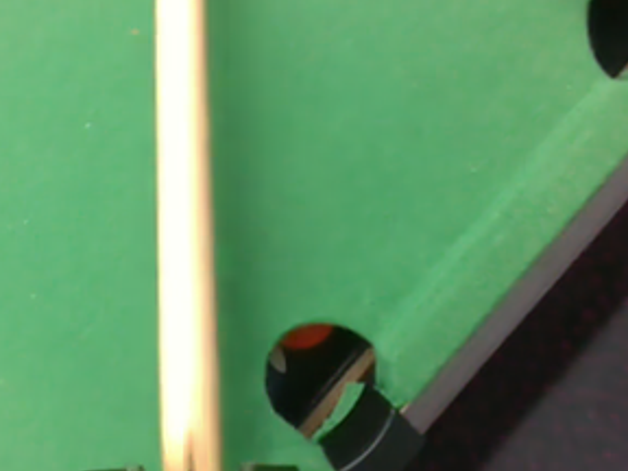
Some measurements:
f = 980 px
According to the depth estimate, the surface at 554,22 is three hundred seven millimetres from the camera.
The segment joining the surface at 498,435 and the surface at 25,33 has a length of two hundred twenty-two millimetres.
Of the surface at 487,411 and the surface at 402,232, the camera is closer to the surface at 402,232.
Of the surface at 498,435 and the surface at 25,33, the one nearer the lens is the surface at 25,33.
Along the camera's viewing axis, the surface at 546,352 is three hundred seventy-five millimetres out.
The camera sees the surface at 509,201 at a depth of two hundred ninety-six millimetres.
